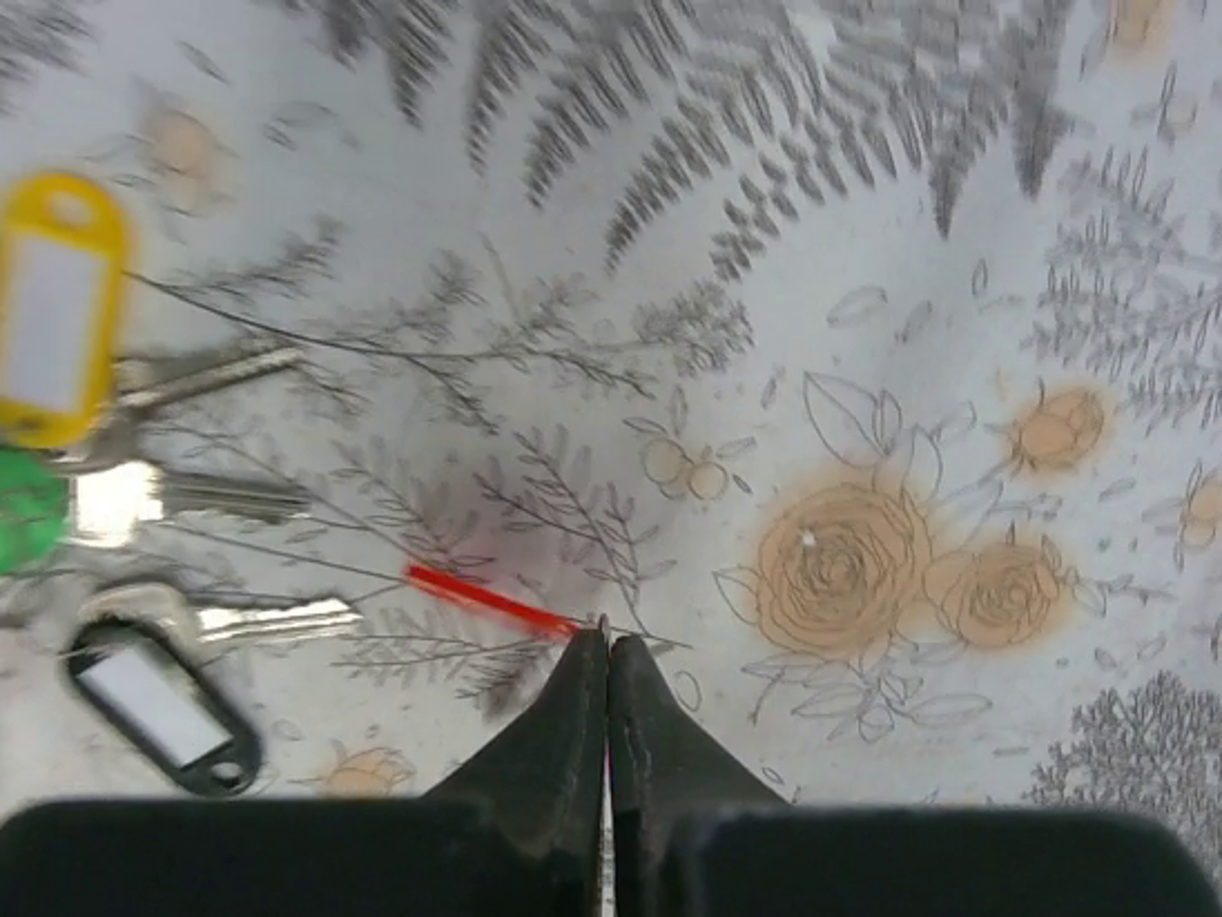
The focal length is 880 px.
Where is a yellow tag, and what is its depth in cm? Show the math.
Pixel: (50, 300)
Edge pixels: (32, 447), (65, 175)
Size in pixels = sqrt((65 - 32)**2 + (447 - 175)**2) = 274 px
Physical size ~ 4.9 cm
Depth = focal length * physical size / size in pixels = 880 * 4.9 / 274 = 15.7 cm
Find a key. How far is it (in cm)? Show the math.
Pixel: (197, 630)
Edge pixels: (81, 611), (350, 632)
Size in pixels = sqrt((350 - 81)**2 + (632 - 611)**2) = 270 px
Physical size ~ 5.3 cm
Depth = focal length * physical size / size in pixels = 880 * 5.3 / 270 = 17.3 cm
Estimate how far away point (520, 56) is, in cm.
15.3
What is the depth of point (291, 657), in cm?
18.5
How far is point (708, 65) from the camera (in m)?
0.157
